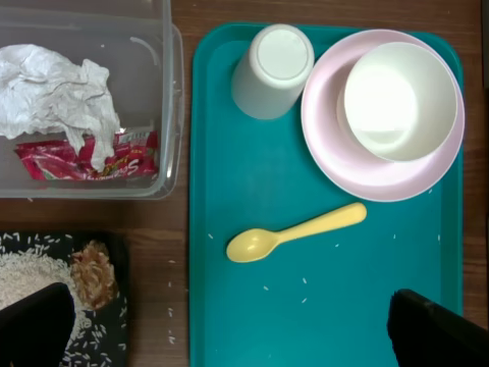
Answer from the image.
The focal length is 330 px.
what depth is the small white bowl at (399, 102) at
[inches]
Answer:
14.8 inches.
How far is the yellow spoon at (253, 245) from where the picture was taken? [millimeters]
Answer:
350 millimeters.
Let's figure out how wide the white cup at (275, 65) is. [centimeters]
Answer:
5.6 centimeters.
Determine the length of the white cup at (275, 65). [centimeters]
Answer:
10.0 centimeters.
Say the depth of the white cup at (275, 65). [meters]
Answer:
0.279 meters.
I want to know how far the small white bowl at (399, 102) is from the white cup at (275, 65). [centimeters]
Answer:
18.3 centimeters.
